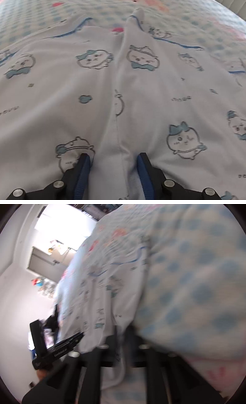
> Range to the white garment @ [69, 97]?
112mm
> What is the Euclidean distance between the bed sheet @ [206, 20] and the white garment @ [69, 97]?
479mm
> If I'm looking through this camera, how far away is the bed sheet @ [206, 20]?
348mm
> Tell me how far into the scene pixel [58, 61] sits, measured from the camera.
144mm
> Where along the depth axis is pixel [205, 49], counting from the camera?
258mm
